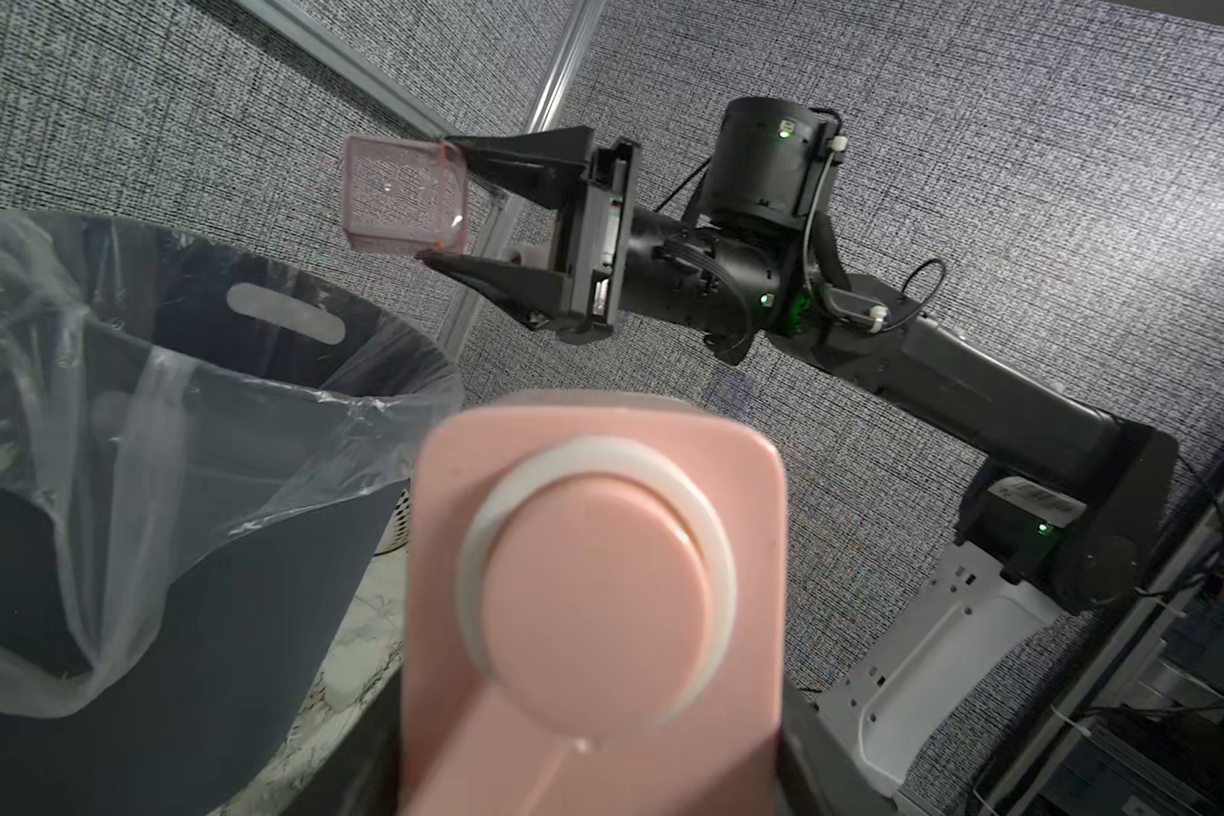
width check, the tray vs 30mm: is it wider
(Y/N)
Y
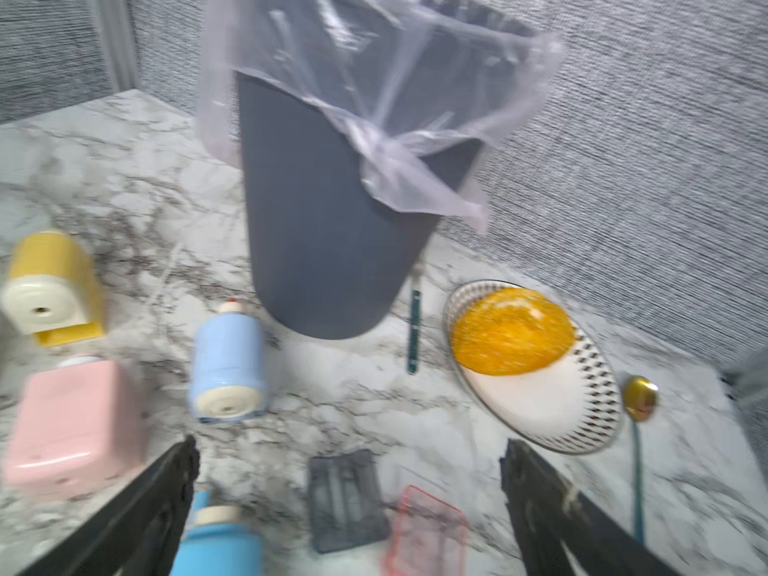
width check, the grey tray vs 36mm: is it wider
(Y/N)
Y
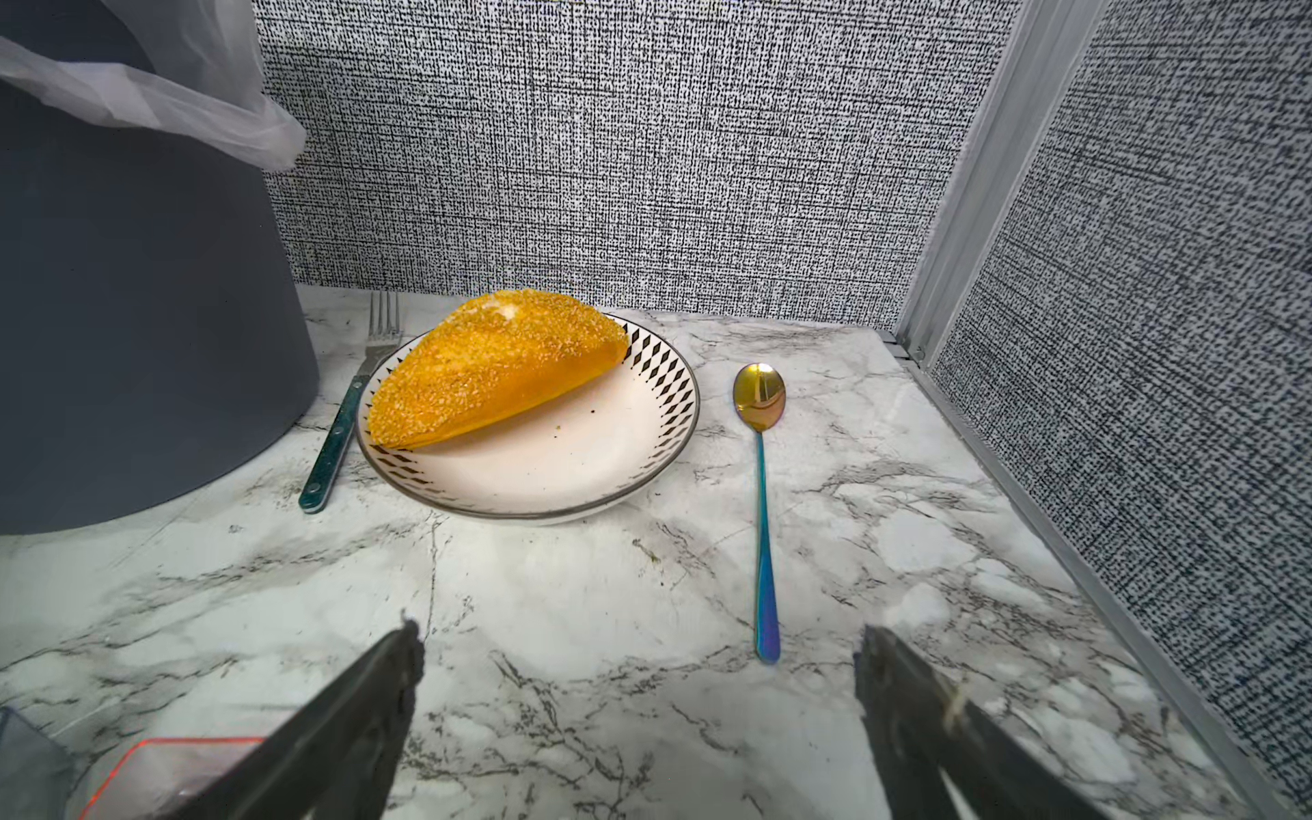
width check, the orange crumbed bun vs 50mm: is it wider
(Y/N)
Y
